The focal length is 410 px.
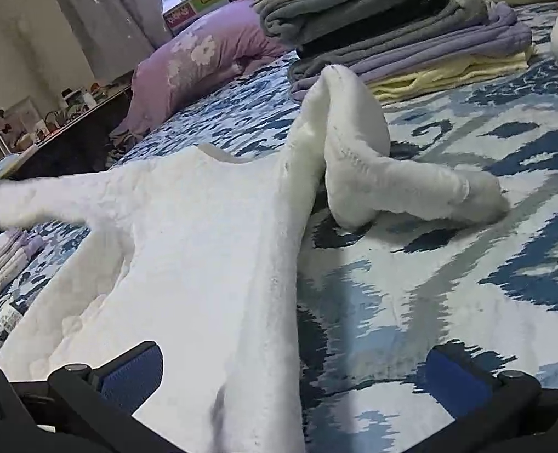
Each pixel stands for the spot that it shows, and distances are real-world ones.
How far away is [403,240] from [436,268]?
3.5 centimetres

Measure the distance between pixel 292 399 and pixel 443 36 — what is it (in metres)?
0.39

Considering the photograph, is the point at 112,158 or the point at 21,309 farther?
the point at 112,158

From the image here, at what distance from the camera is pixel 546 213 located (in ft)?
0.58

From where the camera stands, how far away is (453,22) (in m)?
0.36

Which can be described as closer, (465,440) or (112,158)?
(465,440)

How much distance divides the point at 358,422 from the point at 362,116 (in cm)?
16.6

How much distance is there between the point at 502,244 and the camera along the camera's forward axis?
6.96 inches

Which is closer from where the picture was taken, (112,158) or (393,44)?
(393,44)

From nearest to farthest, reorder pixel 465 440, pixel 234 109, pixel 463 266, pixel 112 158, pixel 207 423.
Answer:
pixel 465 440, pixel 207 423, pixel 463 266, pixel 234 109, pixel 112 158

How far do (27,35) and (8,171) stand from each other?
46.60 inches

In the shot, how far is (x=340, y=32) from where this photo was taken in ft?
1.42

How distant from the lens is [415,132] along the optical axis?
33.3cm

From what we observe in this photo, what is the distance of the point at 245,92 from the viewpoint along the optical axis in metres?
0.98

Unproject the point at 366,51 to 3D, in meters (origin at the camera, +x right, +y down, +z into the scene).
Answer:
(0.095, -0.194, 0.416)

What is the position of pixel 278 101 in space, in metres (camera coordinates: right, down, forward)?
(-0.002, -0.222, 0.703)

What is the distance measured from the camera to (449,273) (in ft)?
0.60

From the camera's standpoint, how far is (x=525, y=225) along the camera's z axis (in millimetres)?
179

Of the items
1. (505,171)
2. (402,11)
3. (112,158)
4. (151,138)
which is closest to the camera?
(505,171)

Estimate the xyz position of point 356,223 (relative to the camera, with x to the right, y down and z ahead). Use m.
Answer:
(0.046, -0.002, 0.242)

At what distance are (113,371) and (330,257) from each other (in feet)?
0.54

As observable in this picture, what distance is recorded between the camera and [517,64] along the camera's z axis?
354 millimetres

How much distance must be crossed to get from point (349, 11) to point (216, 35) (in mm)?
933
